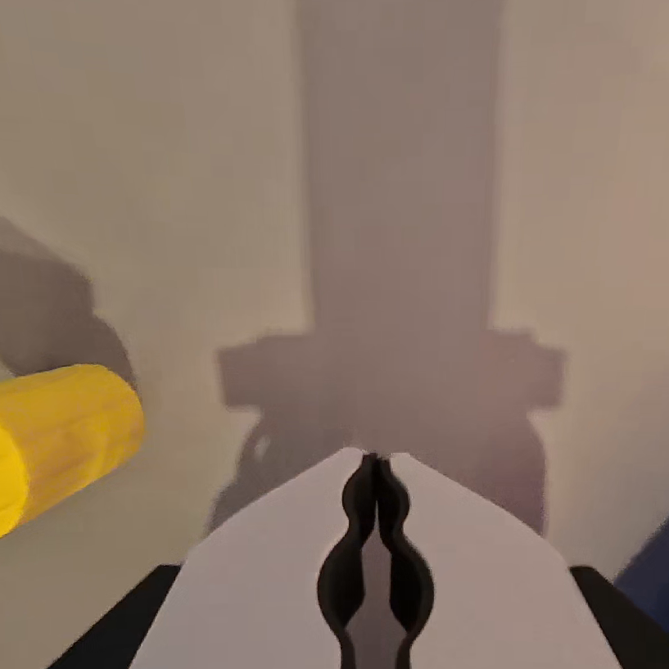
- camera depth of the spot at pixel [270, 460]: 19 cm
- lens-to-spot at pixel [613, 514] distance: 18 cm
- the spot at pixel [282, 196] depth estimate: 19 cm
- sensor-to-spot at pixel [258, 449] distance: 19 cm
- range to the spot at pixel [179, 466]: 19 cm
